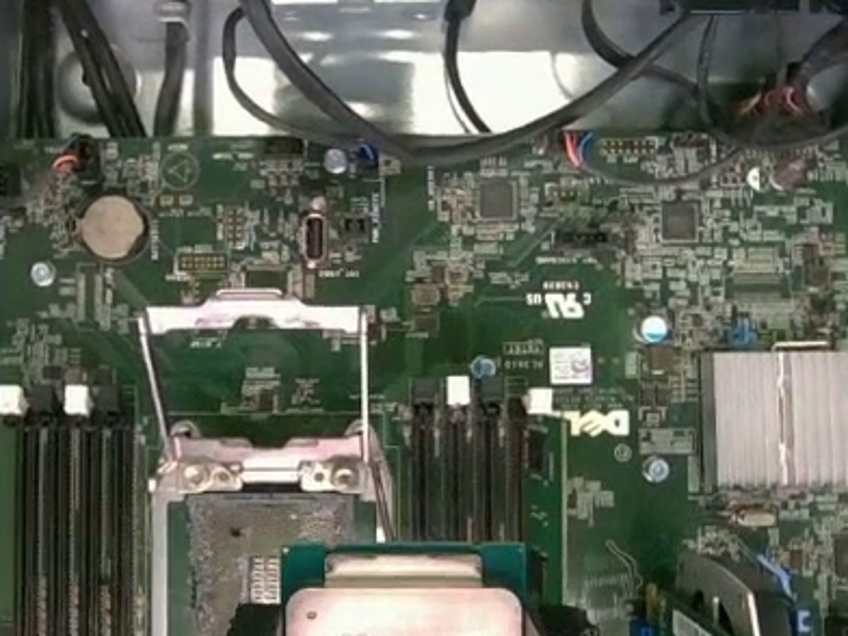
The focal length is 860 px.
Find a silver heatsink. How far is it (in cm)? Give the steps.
Location: (779, 407)
Endpoints: (782, 351), (782, 485)
Size in pixels = 485 − 351 = 134 px
Actual size ≈ 4.1 cm
Distance from the camera = focal length × actual size ÷ size in pixels = 860 × 4.1 ÷ 134 = 26.3 cm
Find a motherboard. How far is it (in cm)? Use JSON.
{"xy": [634, 375], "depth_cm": 27.2}
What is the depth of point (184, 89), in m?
0.295
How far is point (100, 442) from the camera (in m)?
0.271
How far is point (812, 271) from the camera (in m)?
0.271
